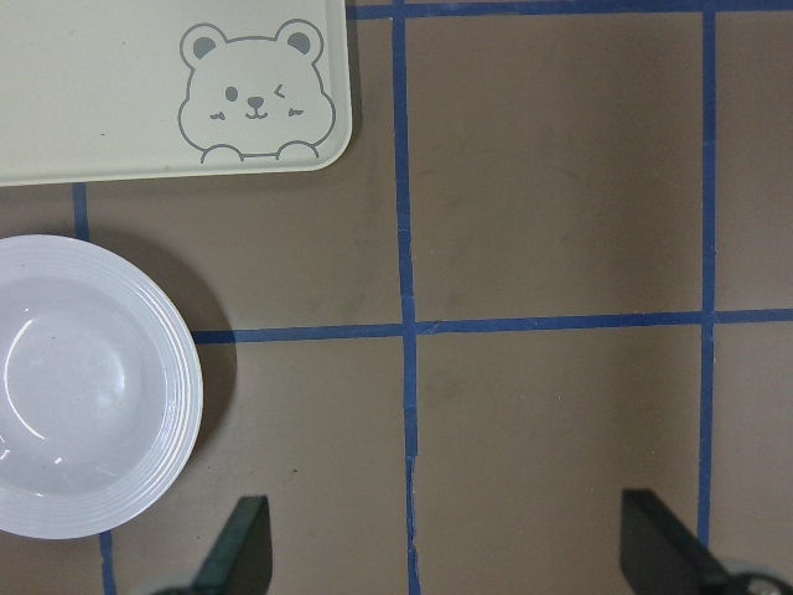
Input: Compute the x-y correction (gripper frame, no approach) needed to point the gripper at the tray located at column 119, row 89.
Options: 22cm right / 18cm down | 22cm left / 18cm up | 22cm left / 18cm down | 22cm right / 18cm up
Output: 22cm left / 18cm up
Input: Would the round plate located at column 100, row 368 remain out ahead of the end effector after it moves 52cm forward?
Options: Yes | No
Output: No
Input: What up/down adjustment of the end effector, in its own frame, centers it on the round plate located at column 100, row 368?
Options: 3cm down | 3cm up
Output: 3cm down
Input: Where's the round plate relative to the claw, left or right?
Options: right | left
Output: left
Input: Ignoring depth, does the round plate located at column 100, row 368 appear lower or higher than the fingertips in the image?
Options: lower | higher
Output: higher
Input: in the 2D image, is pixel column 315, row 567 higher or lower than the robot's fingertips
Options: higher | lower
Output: lower
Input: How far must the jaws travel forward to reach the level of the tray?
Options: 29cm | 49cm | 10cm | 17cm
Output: 29cm
